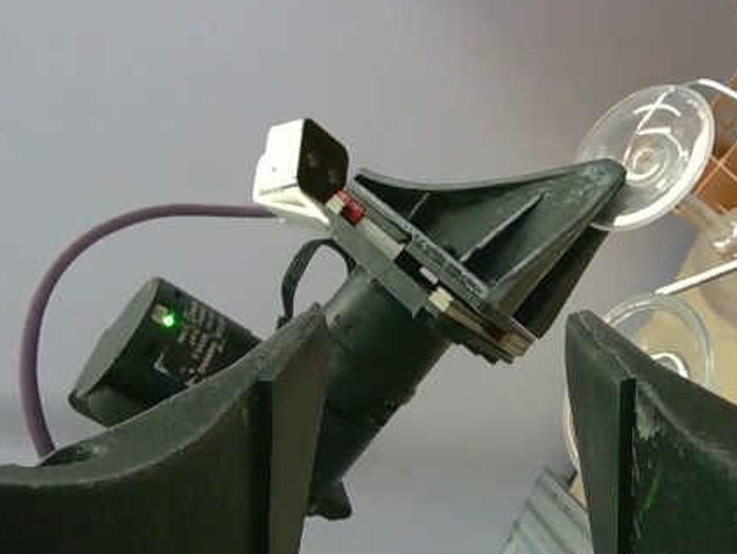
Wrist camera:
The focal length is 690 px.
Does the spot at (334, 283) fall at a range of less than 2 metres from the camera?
yes
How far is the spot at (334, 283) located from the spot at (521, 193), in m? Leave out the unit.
0.477
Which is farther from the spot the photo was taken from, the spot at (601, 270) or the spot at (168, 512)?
spot at (601, 270)
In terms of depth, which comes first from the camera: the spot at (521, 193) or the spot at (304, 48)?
spot at (521, 193)
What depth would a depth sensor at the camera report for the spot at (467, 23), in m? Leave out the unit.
0.713
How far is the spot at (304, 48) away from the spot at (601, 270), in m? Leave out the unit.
0.410
